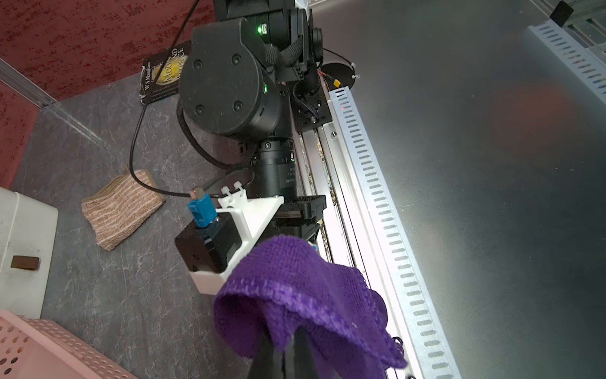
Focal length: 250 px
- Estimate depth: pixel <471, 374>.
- Estimated at 30 centimetres.
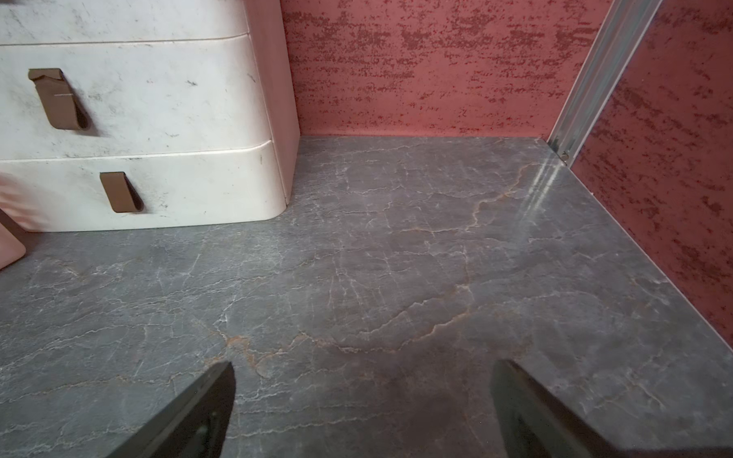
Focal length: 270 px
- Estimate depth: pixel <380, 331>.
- Estimated at 21 centimetres.
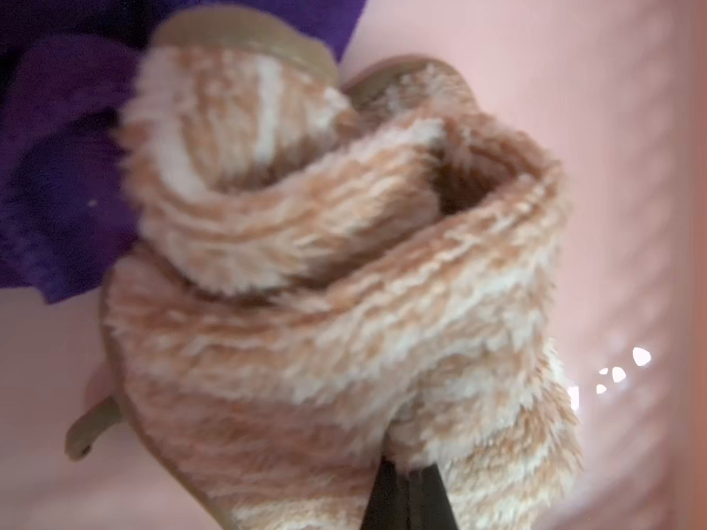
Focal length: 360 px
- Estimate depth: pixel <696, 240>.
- Estimated at 11 centimetres.
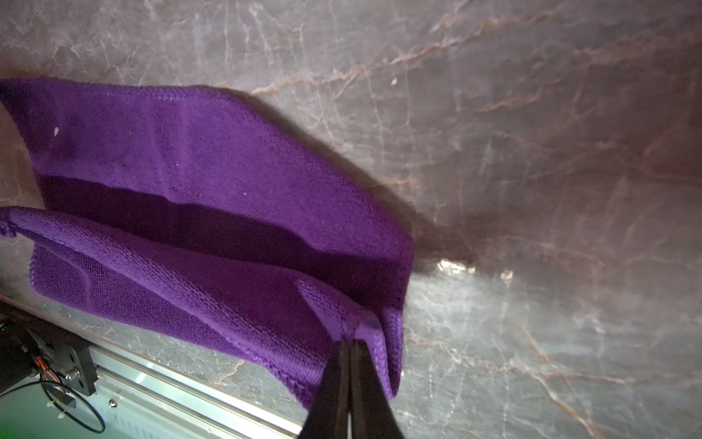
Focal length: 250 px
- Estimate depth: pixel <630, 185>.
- Estimated at 9 centimetres.
